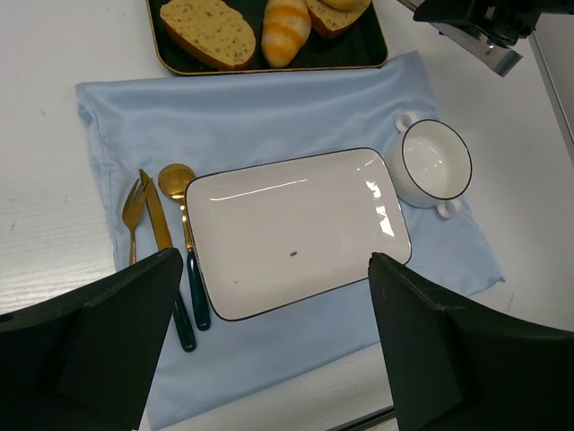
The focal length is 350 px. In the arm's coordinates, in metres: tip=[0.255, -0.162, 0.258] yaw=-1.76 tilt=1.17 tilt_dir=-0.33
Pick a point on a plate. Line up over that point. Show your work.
Plate: at (290, 231)
Going straight down, the gripper lands at: (210, 290)
Error right in the image ≈ 0.086 m
Error up in the image ≈ 0.070 m
Image right, in the arm's axes = (cos(yaw), sin(yaw)) = (cos(-1.76), sin(-1.76)) = (-0.188, -0.982)
Image up, in the arm's axes = (-sin(yaw), cos(yaw)) = (0.982, -0.188)
Move = error right × image right + error up × image up = 0.086 × (-0.188, -0.982) + 0.070 × (0.982, -0.188) = (0.053, -0.098) m
Goal = tip + move = (0.255, -0.162) + (0.053, -0.098) = (0.308, -0.260) m
Length of the move = √(0.053² + (-0.098)²) = 0.111 m
Lined up before the move (within 0.02 m)? 0.111 ≥ 0.02, so no
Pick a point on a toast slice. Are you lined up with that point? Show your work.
Toast slice: at (332, 22)
Going straight down, the gripper lands at: (210, 290)
Error right in the image ≈ 0.136 m
Error up in the image ≈ 0.354 m
Image right, in the arm's axes = (cos(yaw), sin(yaw)) = (cos(-1.76), sin(-1.76)) = (-0.188, -0.982)
Image up, in the arm's axes = (-sin(yaw), cos(yaw)) = (0.982, -0.188)
Move = error right × image right + error up × image up = 0.136 × (-0.188, -0.982) + 0.354 × (0.982, -0.188) = (0.322, -0.200) m
Goal = tip + move = (0.255, -0.162) + (0.322, -0.200) = (0.577, -0.362) m
Length of the move = √(0.322² + (-0.200)²) = 0.379 m
Lined up (within 0.02 m)? 0.379 ≥ 0.02, so no
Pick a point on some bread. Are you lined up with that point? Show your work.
Bread: at (285, 21)
Going straight down, the gripper lands at: (210, 290)
Error right in the image ≈ 0.068 m
Error up in the image ≈ 0.327 m
Image right, in the arm's axes = (cos(yaw), sin(yaw)) = (cos(-1.76), sin(-1.76)) = (-0.188, -0.982)
Image up, in the arm's axes = (-sin(yaw), cos(yaw)) = (0.982, -0.188)
Move = error right × image right + error up × image up = 0.068 × (-0.188, -0.982) + 0.327 × (0.982, -0.188) = (0.308, -0.128) m
Goal = tip + move = (0.255, -0.162) + (0.308, -0.128) = (0.563, -0.290) m
Length of the move = √(0.308² + (-0.128)²) = 0.334 m
Lined up (within 0.02 m)? 0.334 ≥ 0.02, so no
